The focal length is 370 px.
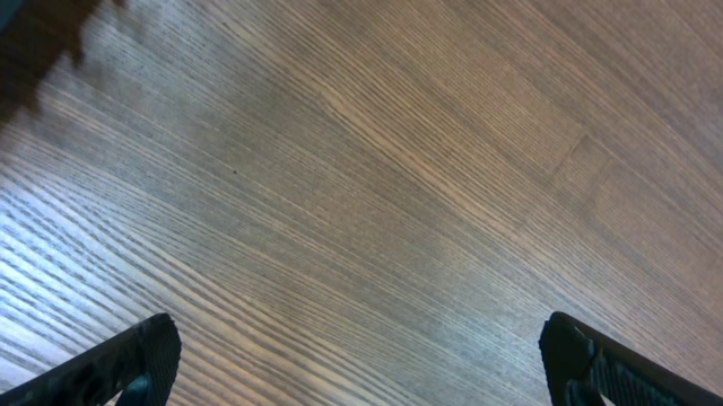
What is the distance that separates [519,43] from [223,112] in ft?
0.644

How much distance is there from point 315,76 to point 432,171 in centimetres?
9.5

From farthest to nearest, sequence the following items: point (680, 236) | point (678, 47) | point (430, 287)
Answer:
point (680, 236), point (678, 47), point (430, 287)

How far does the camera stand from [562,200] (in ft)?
0.868

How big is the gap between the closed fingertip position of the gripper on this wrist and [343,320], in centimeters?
15.1

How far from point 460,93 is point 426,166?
2.09 inches

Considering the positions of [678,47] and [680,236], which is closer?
[678,47]

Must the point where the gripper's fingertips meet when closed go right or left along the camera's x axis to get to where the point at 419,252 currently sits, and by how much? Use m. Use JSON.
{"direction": "right", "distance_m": 0.038}

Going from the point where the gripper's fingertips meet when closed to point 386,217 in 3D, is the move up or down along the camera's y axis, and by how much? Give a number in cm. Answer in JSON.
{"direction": "up", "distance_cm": 2.5}

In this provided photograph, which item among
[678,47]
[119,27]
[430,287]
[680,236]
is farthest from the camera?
[680,236]

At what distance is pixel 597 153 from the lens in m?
0.267

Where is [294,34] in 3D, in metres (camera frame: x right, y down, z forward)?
(-0.040, -0.099, 0.214)

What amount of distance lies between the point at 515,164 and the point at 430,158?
0.063 metres

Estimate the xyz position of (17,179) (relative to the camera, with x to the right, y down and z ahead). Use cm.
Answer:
(-18.4, -1.3, 19.3)

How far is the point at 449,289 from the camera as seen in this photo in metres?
0.253

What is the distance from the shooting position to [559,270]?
0.271 m

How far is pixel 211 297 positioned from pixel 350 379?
10.6 centimetres

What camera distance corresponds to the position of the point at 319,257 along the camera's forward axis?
232 mm

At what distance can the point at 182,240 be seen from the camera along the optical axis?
8.42 inches

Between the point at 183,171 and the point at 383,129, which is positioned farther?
the point at 383,129

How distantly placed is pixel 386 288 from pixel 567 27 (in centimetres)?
21.8

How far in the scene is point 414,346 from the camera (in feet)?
0.828

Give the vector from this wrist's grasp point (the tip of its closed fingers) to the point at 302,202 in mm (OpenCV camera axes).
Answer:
(-37, -35, 130)

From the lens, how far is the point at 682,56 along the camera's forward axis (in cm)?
27.3

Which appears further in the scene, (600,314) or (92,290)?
(600,314)

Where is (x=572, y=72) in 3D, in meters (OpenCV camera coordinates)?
(0.146, -0.092, 0.255)

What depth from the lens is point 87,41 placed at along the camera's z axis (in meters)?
0.193
